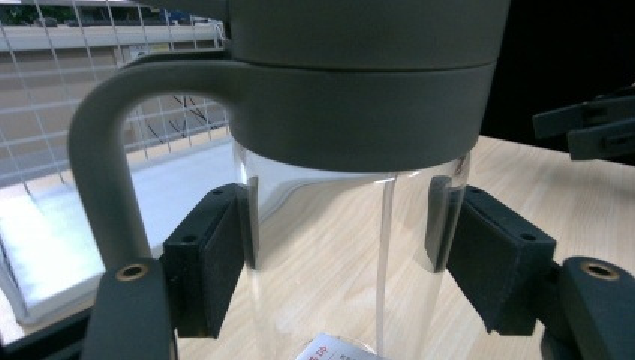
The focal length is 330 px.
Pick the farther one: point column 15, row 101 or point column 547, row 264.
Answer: point column 15, row 101
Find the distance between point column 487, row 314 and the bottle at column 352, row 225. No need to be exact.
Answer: 4 cm
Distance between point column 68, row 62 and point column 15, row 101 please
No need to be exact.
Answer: 24 cm
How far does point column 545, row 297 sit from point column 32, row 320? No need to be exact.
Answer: 23 cm
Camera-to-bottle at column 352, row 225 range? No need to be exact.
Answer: 7 cm
